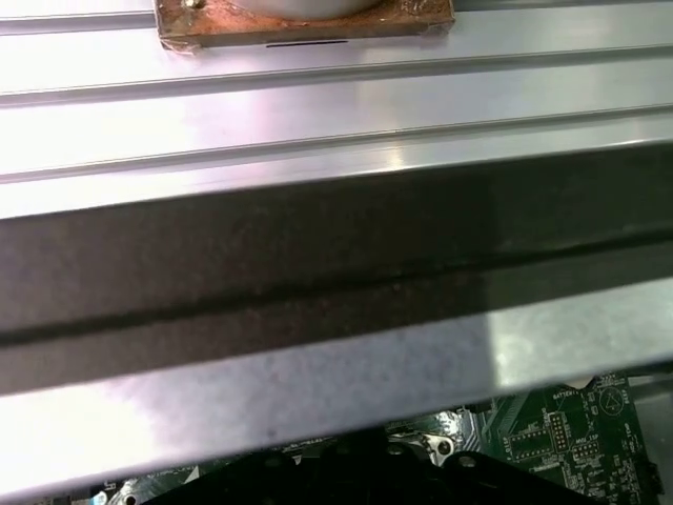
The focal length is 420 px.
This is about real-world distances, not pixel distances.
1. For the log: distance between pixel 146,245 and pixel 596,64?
29.5 cm
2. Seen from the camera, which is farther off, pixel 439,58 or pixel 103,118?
Pixel 439,58
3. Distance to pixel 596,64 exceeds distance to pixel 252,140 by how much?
3.5 cm
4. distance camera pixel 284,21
21.4 cm
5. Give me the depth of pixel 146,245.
2.9 cm
